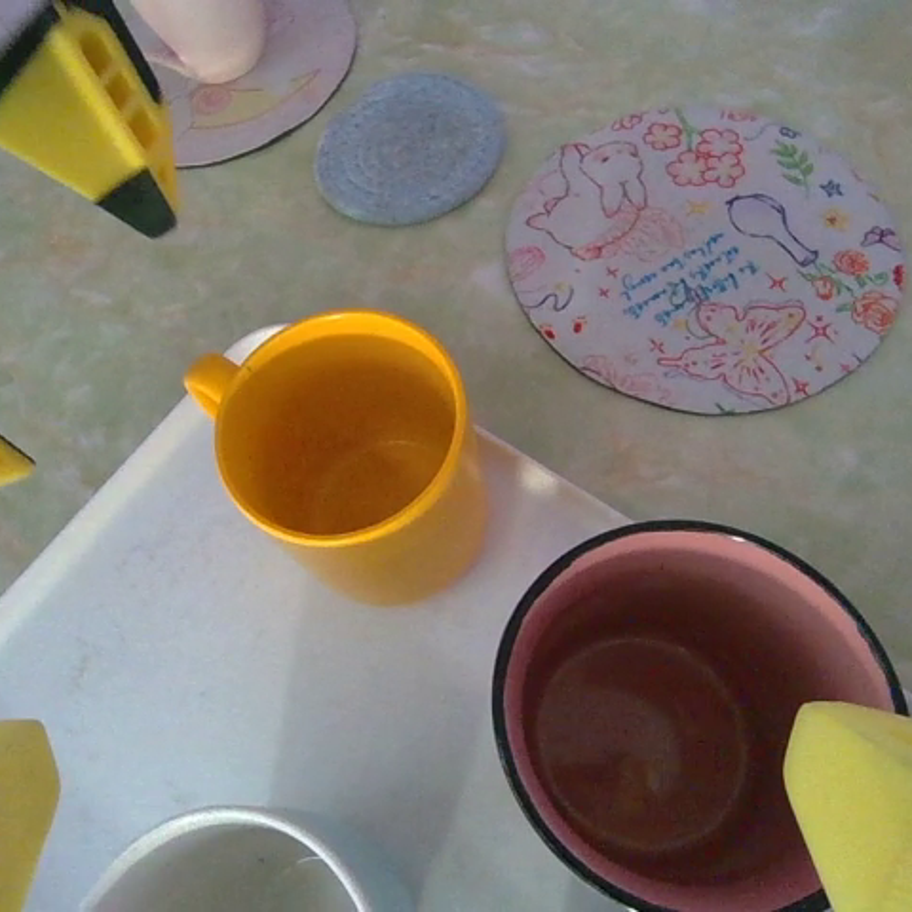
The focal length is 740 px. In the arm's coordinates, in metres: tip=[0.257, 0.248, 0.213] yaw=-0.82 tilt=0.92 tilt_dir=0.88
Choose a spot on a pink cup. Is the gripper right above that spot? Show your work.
Pink cup: pixel (696, 713)
Where the gripper would land: (515, 802)
Error right in the picture ≈ 0.067 m
Error up in the picture ≈ 0.026 m
Picture right, in the arm's axes = (cos(yaw), sin(yaw)) = (cos(-0.82), sin(-0.82)) = (0.682, -0.731)
Picture up, in the arm's axes = (-sin(yaw), cos(yaw)) = (0.731, 0.682)
Move = error right * picture right + error up * picture up = 0.067 * (0.682, -0.731) + 0.026 * (0.731, 0.682) = (0.065, -0.031) m
Goal = tip + move = (0.257, 0.248) + (0.065, -0.031) = (0.322, 0.217) m
Length of the move = sqrt(0.065^2 + (-0.031)^2) = 0.072 m
Lined up (within 0.02 m)? 0.072 >= 0.02, so no
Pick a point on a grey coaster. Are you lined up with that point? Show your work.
Grey coaster: pixel (411, 143)
Where the gripper would land: (515, 802)
Error right in the picture ≈ -0.027 m
Error up in the picture ≈ 0.329 m
Picture right, in the arm's axes = (cos(yaw), sin(yaw)) = (cos(-0.82), sin(-0.82)) = (0.682, -0.731)
Picture up, in the arm's axes = (-sin(yaw), cos(yaw)) = (0.731, 0.682)
Move = error right * picture right + error up * picture up = -0.027 * (0.682, -0.731) + 0.329 * (0.731, 0.682) = (0.222, 0.244) m
Goal = tip + move = (0.257, 0.248) + (0.222, 0.244) = (0.479, 0.492) m
Length of the move = sqrt(0.222^2 + 0.244^2) = 0.330 m
Lined up (within 0.02 m)? 0.330 >= 0.02, so no
